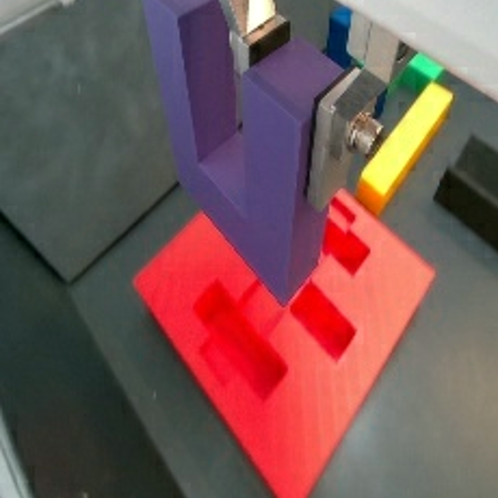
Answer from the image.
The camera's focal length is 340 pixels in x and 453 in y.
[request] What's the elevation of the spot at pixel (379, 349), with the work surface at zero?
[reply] 53 millimetres
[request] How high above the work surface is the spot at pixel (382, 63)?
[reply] 308 millimetres
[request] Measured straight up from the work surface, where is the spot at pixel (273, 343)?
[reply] 53 millimetres
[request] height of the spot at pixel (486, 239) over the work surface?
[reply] 0 millimetres
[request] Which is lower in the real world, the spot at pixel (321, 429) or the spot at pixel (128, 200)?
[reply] the spot at pixel (128, 200)
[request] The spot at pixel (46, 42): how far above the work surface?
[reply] 148 millimetres
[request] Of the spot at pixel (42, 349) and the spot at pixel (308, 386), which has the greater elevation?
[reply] the spot at pixel (42, 349)
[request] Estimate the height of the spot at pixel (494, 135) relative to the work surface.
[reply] 0 millimetres
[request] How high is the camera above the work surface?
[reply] 372 millimetres
